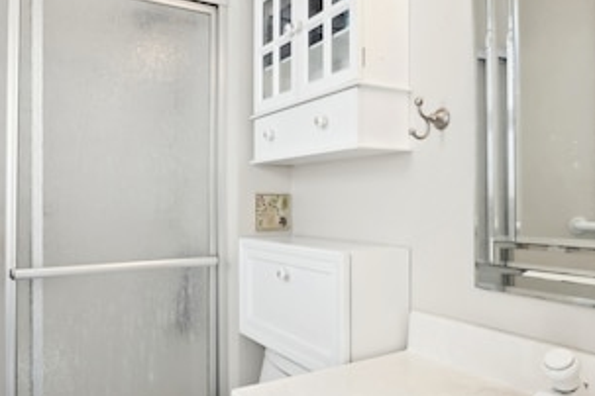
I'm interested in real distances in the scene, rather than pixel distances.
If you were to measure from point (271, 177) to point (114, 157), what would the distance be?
510 mm

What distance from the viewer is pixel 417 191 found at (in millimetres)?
1251

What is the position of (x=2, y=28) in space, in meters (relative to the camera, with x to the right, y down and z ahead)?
(-0.84, -0.49, 1.56)

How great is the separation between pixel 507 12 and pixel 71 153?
4.20ft

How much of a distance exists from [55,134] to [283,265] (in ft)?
2.64

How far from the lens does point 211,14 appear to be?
73.4 inches

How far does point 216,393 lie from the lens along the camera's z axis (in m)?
1.83

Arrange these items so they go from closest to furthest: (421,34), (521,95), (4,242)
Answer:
1. (521,95)
2. (421,34)
3. (4,242)

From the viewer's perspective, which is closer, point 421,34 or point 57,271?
point 421,34

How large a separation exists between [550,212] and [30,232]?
1.40 metres

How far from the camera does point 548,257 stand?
950mm

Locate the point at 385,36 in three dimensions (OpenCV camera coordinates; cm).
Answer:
(21, -39, 124)

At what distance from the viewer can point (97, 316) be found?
1.67 m

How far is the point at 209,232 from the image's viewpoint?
6.05 feet

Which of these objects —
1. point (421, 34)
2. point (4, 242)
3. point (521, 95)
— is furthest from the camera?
point (4, 242)

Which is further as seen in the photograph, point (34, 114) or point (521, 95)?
point (34, 114)

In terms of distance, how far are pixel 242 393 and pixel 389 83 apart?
2.49 feet

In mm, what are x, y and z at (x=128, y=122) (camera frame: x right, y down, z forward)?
(-537, -243, 1720)

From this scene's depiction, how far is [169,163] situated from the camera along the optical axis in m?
1.78

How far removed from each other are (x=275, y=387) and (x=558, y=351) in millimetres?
494

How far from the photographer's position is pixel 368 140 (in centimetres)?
123

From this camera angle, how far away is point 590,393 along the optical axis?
821 mm

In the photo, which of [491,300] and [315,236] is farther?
[315,236]
